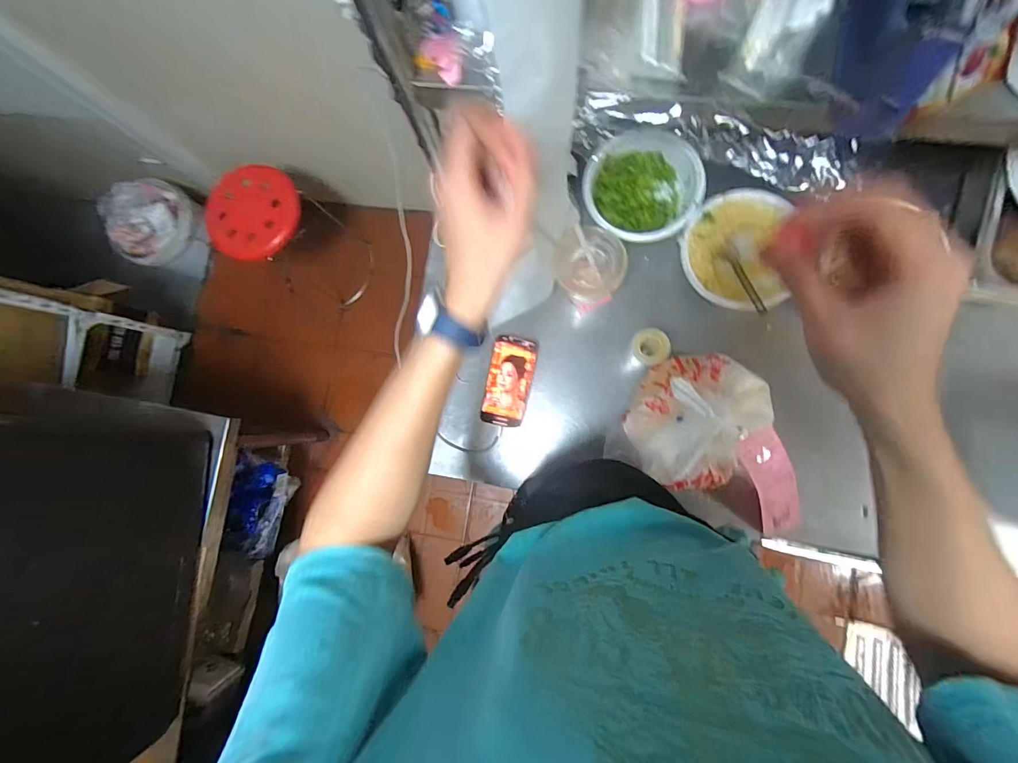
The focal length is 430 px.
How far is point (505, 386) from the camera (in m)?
0.680
